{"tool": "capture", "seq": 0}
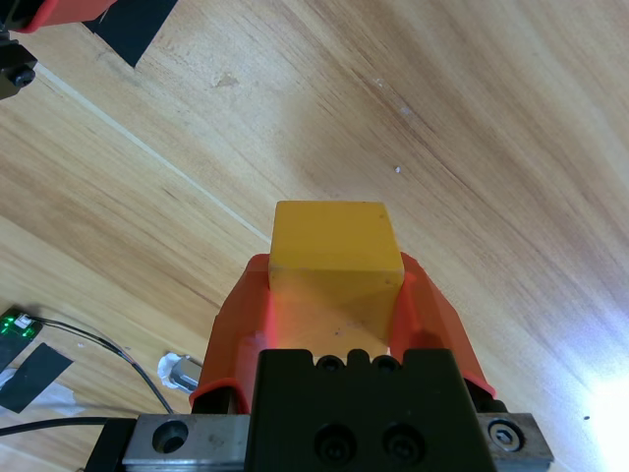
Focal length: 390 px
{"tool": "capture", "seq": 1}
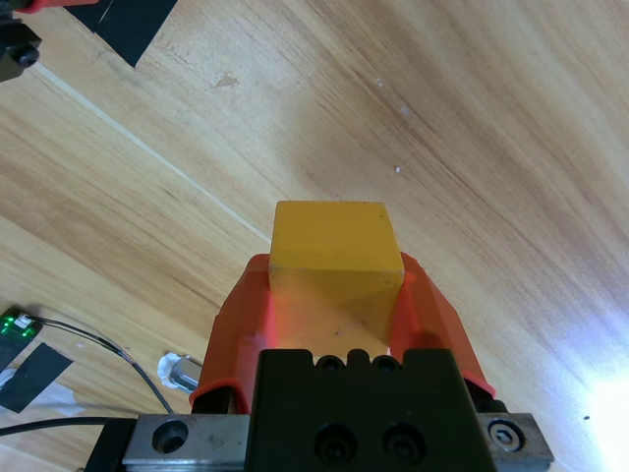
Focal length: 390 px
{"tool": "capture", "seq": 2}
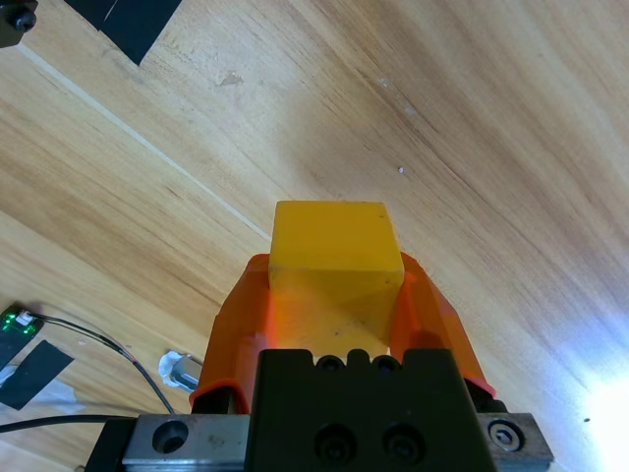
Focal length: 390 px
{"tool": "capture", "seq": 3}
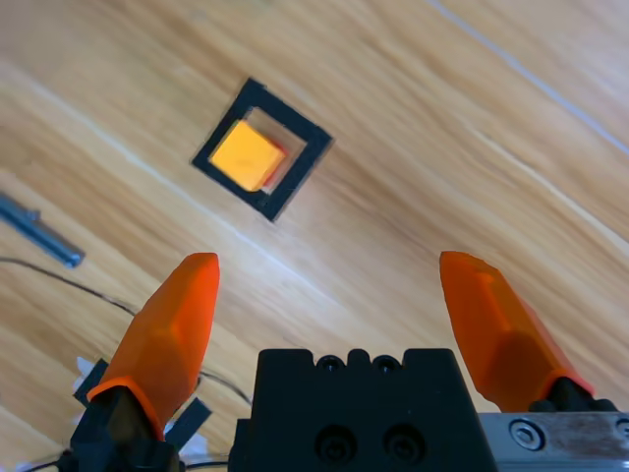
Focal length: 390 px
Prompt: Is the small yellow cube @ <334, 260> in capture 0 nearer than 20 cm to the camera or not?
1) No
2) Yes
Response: 2

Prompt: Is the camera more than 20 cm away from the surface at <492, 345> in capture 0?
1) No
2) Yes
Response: 2

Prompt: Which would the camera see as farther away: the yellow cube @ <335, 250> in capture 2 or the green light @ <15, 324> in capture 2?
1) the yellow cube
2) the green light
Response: 2

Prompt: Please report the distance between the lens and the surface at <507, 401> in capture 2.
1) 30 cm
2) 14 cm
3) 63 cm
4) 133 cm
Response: 1

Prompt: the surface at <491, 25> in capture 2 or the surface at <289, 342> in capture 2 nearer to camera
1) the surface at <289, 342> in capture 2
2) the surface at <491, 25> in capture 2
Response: 1

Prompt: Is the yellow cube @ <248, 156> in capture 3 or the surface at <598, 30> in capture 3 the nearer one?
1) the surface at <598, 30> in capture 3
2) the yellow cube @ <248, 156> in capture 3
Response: 2

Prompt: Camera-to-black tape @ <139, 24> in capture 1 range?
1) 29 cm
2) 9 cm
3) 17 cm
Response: 3

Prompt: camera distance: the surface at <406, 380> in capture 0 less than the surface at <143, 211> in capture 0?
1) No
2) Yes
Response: 2

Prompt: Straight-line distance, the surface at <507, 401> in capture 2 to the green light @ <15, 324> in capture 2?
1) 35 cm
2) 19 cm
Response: 1

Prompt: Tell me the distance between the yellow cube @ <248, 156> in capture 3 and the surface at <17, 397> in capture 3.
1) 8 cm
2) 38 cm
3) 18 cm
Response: 2

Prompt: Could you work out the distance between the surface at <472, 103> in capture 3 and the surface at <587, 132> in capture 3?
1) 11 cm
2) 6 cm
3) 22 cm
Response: 1

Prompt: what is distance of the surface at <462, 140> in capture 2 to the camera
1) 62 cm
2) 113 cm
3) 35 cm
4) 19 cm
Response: 4

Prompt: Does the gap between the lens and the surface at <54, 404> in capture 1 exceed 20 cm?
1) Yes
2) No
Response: 1

